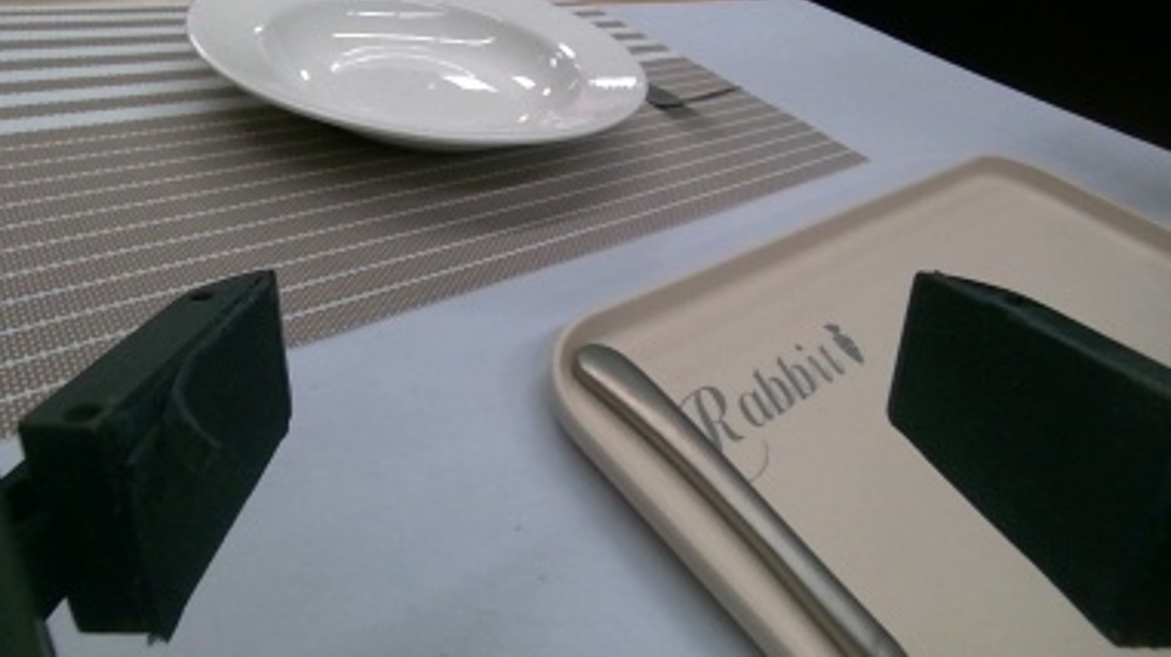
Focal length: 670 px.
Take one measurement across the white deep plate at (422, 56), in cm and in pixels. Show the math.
Actual size ~ 20.2 cm
Opposite edges: (188, 19), (642, 95)
Size in the image = sqrt((642 - 188)**2 + (95 - 19)**2) = 460 px
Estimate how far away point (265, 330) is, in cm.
8.9
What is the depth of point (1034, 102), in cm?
54.2
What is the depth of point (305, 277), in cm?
22.3
